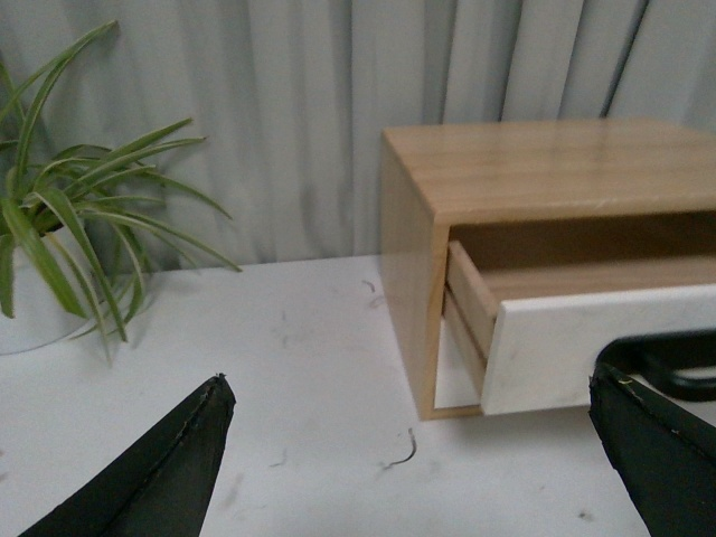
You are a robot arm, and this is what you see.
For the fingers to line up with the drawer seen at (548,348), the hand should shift 9.4 cm right.
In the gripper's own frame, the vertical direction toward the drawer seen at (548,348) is down.
